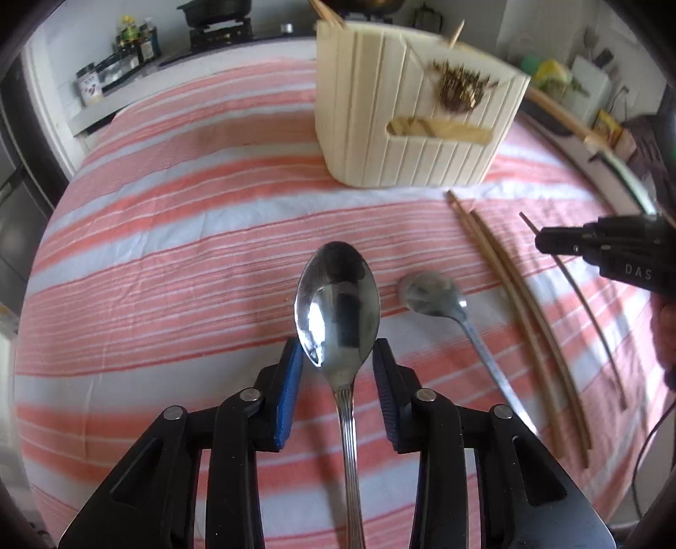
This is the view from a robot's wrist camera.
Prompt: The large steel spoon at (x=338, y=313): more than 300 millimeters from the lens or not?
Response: No.

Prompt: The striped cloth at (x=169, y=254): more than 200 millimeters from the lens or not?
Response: No.

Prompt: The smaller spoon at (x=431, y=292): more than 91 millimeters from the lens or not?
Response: Yes.

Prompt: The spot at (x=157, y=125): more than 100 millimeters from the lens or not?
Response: Yes.

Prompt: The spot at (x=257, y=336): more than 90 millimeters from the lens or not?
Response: Yes.

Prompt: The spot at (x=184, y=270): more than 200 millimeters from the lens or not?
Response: No.

